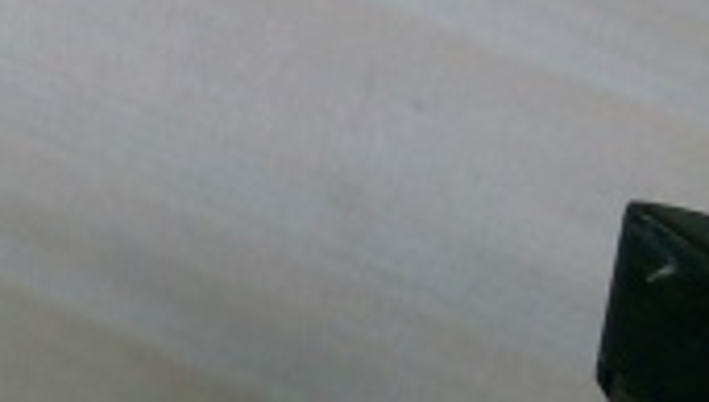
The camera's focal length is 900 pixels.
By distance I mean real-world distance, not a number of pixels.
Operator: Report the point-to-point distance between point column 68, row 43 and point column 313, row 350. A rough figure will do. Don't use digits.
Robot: eight centimetres
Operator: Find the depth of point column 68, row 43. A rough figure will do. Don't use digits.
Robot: seventeen centimetres
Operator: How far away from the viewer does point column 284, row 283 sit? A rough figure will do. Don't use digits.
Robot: seventeen centimetres
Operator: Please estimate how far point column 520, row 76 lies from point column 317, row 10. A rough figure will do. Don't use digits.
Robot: four centimetres
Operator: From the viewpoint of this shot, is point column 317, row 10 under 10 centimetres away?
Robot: no
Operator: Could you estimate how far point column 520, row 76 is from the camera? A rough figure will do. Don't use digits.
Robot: nineteen centimetres
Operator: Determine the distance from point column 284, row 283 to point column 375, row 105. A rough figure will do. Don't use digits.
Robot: four centimetres
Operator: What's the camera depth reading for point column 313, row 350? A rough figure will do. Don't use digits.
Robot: sixteen centimetres
